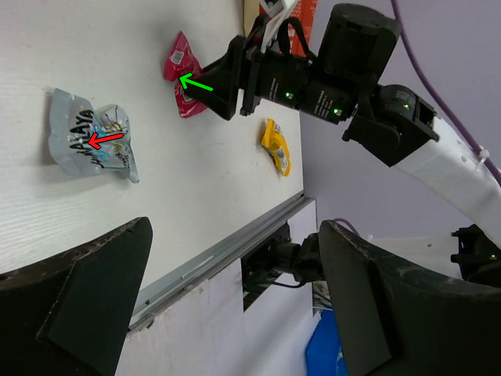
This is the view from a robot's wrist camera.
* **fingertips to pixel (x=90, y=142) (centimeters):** 21
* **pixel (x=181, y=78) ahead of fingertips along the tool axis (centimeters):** 28
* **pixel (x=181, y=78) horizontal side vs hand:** left
